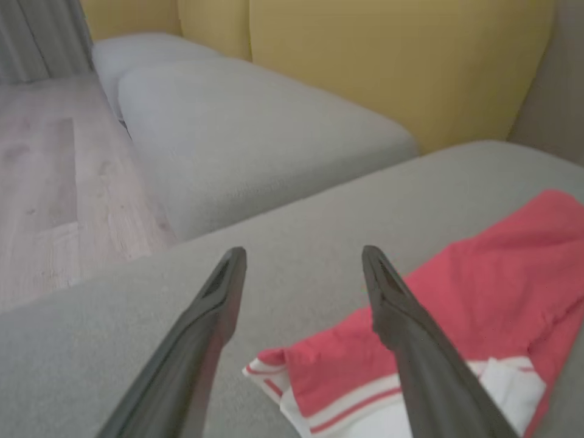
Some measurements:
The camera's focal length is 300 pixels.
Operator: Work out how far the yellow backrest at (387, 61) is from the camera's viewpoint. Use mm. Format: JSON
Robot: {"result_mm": 770}
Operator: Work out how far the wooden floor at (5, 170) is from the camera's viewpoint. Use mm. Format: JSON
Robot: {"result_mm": 1264}
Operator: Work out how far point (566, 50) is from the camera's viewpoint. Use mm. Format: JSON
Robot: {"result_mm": 680}
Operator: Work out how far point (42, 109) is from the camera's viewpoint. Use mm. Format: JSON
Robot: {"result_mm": 1907}
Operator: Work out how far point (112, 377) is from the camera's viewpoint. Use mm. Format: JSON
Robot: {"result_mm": 217}
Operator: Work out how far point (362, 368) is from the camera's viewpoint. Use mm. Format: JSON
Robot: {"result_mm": 187}
